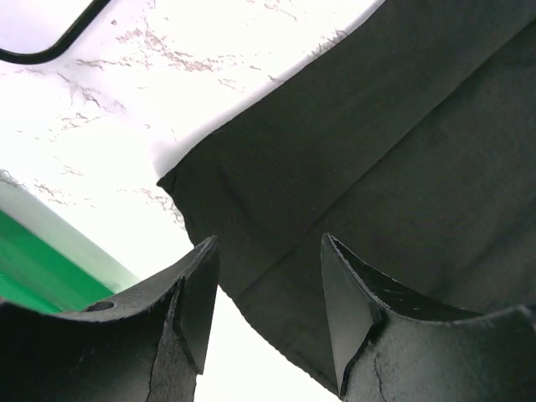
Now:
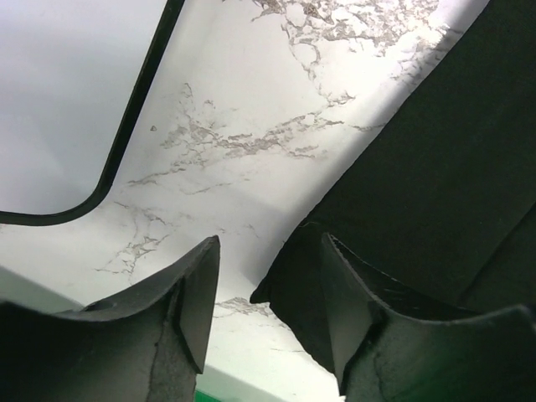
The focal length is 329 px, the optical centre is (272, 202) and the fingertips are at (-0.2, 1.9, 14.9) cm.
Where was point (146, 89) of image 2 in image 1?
out of view
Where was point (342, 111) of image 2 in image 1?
[262, 61]
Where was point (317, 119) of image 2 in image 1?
[244, 61]
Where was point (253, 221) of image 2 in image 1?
[175, 124]
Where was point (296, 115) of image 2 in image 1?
[230, 52]
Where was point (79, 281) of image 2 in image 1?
out of view
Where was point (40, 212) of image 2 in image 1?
out of view
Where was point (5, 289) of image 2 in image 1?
out of view
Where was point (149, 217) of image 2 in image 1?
[86, 96]
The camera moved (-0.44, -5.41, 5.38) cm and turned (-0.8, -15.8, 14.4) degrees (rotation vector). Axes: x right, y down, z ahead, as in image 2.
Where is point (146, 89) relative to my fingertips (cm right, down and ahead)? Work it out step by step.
Same point in image 1: out of view, so can't triangulate
Depth ≈ 13.2 cm
Right of the camera = (x − centre x) × depth ÷ focal length = (146 − 272) × 13.2 ÷ 329 = -5.1 cm
Down from the camera = (y − centre y) × depth ÷ focal length = (89 − 202) × 13.2 ÷ 329 = -4.5 cm
Offset = (right, down, depth) − fingertips = (-5.1, -4.5, 13.2) − (-0.2, 1.9, 14.9) = (-4.9, -6.4, -1.7) cm
Is that point where the fingertips would close? no
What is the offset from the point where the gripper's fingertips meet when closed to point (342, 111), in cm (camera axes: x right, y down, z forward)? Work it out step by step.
Same point in image 1: (262, 61)
Lens distortion: small
With the camera's turn undone = (262, 61) rotated by (0.8, 15.8, -14.4) degrees = (317, 49)
Parallax in y = 49 − 111 = -62 px
Pixels from centre = 49 − 202 = -153 px
Depth = (focal length × move down − pixels from centre × move ahead) ÷ parallax = (329 × (-5.41) − (-153) × 5.38) ÷ (-62) = (-1779.89 − (-823.14)) ÷ (-62) = -956.75 ÷ (-62) = 15.4 cm
Right of the camera = (x − centre x) × depth ÷ focal length = (342 − 272) × 15.4 ÷ 329 = 3.3 cm
Down from the camera = (y − centre y) × depth ÷ focal length = (111 − 202) × 15.4 ÷ 329 = -4.3 cm
Offset = (right, down, depth) − fingertips = (3.3, -4.3, 15.4) − (-0.2, 1.9, 14.9) = (3.5, -6.2, 0.5) cm
Is that point where the fingertips would close? no
